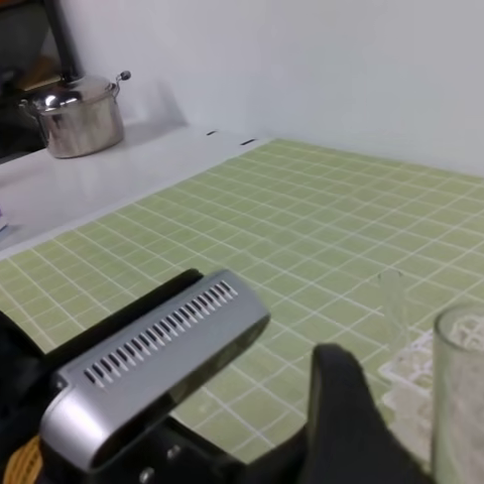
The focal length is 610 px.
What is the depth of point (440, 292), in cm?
64.2
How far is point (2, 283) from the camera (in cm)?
87.4
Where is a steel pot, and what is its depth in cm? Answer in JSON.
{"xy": [78, 116], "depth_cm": 138.5}
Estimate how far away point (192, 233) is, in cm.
89.9
